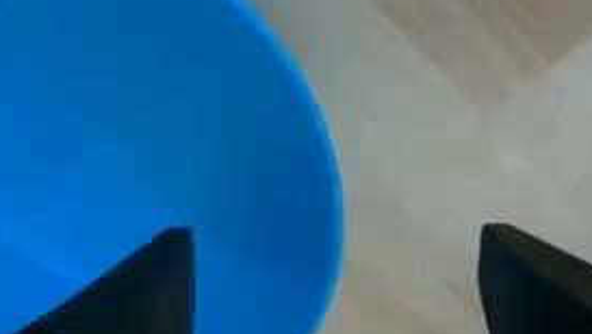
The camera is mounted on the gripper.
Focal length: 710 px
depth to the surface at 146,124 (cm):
17.4
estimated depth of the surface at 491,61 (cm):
16.9
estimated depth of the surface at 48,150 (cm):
18.0
